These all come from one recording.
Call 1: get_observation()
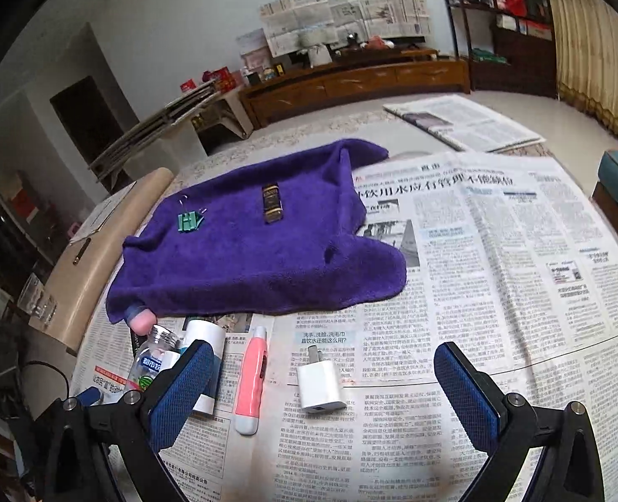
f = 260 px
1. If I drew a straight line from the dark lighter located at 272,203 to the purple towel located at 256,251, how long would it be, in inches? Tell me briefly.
Looks like 2.8 inches.
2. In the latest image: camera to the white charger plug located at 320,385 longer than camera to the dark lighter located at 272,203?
Nope.
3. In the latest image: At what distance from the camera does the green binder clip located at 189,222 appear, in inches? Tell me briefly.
About 14.1 inches from the camera.
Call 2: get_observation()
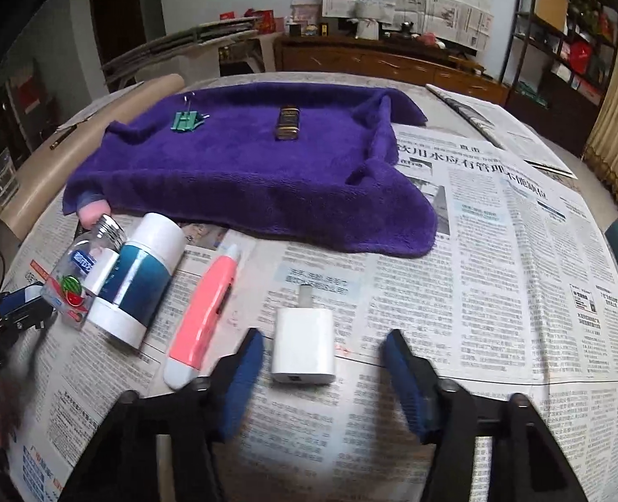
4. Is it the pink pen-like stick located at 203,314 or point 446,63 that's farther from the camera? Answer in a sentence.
Point 446,63 is more distant.
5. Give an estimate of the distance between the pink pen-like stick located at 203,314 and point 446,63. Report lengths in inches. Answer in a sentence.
It comes to 85.7 inches.
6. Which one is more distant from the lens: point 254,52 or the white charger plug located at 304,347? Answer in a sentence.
Point 254,52 is deeper.
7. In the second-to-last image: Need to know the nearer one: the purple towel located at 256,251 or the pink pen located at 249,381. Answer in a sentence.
It's the pink pen.
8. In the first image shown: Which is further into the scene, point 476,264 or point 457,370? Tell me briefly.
Looks like point 476,264.
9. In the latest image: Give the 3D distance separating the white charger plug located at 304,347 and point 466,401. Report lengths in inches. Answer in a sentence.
I'd say 2.5 inches.
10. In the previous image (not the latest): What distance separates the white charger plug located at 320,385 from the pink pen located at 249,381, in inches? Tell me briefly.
2.4 inches
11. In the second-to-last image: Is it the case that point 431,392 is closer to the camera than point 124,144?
Yep.
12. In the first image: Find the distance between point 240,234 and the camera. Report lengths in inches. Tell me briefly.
12.0 inches.
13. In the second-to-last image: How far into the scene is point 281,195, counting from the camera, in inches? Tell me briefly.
Looks like 13.1 inches.
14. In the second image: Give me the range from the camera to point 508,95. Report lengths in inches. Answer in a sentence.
It's 50.5 inches away.
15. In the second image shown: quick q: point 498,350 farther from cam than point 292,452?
Yep.
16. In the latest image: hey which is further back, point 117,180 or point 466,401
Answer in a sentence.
Point 117,180 lies farther out.
